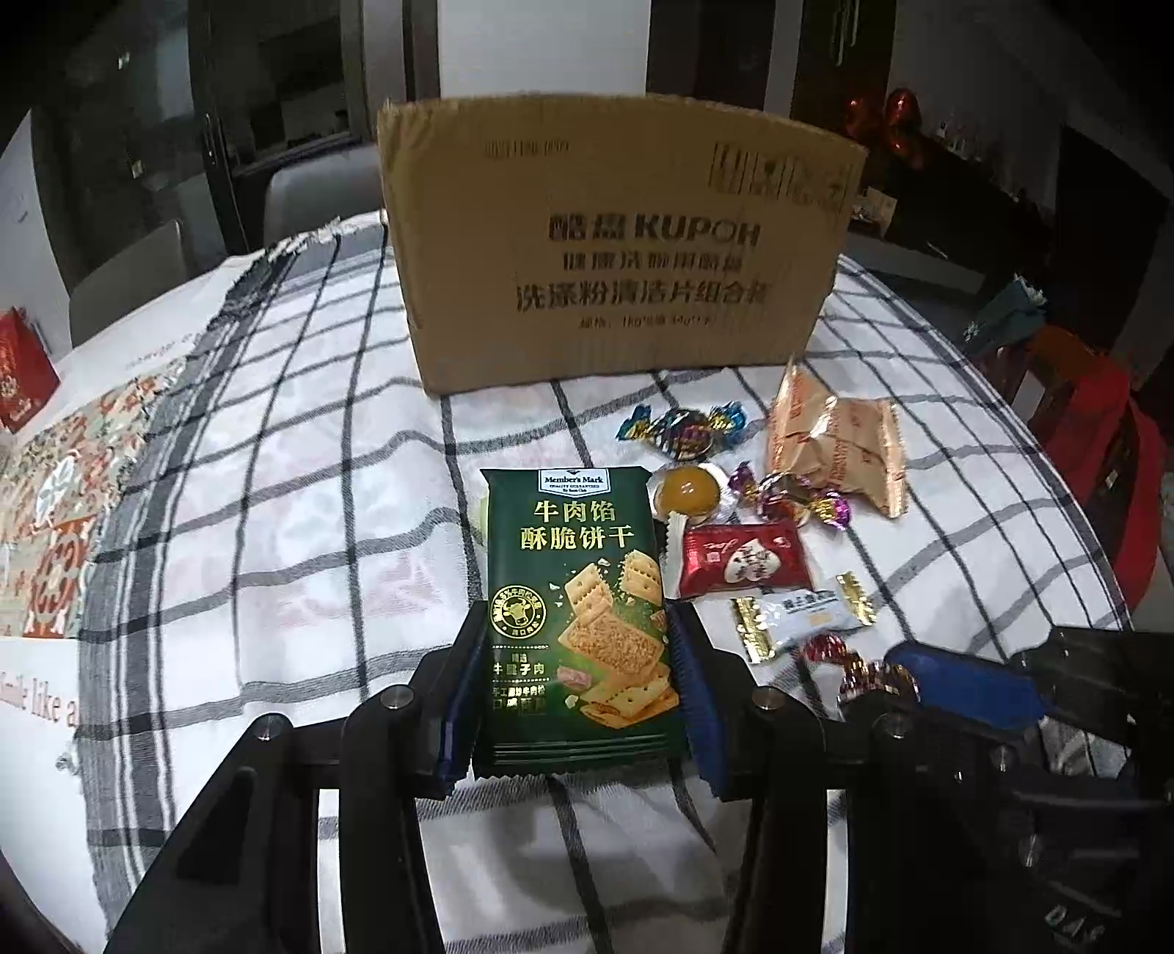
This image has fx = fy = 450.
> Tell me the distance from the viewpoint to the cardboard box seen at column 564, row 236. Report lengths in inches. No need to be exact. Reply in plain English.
I'd estimate 7 in.
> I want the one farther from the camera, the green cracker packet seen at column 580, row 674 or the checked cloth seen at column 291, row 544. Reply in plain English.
The checked cloth is deeper.
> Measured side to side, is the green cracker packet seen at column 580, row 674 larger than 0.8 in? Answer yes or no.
Yes.
